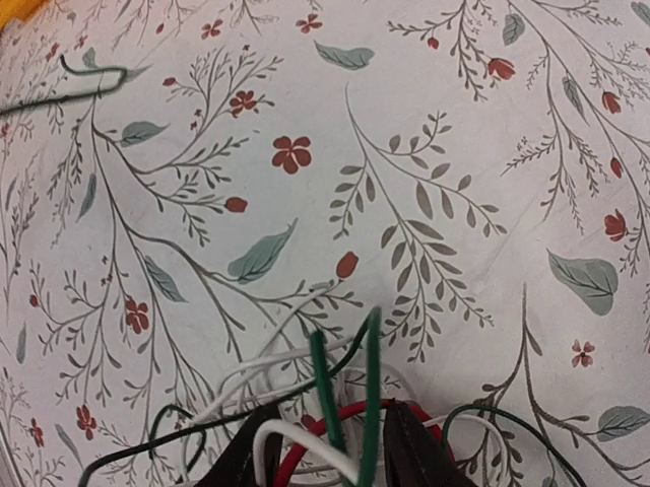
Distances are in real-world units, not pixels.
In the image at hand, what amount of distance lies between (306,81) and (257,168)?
4.3cm

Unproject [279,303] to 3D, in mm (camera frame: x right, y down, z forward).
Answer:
(-17, 22, 121)

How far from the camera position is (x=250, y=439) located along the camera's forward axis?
6.9 centimetres

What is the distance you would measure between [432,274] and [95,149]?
0.581ft

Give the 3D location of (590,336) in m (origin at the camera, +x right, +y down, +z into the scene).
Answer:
(0.095, 0.034, 0.096)

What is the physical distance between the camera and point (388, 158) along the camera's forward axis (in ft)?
0.398

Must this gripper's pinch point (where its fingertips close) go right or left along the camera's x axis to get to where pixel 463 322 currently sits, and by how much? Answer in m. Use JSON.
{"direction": "right", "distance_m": 0.044}

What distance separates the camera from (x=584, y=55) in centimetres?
11.0

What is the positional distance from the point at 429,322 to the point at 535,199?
5.8cm

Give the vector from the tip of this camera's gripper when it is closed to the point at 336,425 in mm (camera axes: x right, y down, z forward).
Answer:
(2, 11, 14)

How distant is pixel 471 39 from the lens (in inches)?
4.81

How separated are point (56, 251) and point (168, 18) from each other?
0.489ft

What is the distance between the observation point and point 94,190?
150 mm

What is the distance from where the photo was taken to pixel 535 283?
10.4cm

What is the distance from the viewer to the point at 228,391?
0.393 ft

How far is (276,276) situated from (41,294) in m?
0.149

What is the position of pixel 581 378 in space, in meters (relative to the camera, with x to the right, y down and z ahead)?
(0.091, 0.049, 0.094)

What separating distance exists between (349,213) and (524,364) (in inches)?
3.22

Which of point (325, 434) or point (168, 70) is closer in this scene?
point (325, 434)

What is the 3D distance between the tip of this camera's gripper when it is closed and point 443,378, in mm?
40

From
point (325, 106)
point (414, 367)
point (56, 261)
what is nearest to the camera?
point (414, 367)

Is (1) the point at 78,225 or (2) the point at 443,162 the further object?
(1) the point at 78,225

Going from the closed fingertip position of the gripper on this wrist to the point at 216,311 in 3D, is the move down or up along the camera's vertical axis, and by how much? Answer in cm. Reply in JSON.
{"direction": "up", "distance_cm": 2.6}

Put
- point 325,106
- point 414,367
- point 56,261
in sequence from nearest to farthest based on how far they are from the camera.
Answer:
point 414,367 → point 325,106 → point 56,261

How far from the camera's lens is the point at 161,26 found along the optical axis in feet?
0.532

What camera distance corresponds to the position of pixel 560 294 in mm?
101

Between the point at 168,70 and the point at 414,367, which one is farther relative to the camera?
the point at 168,70
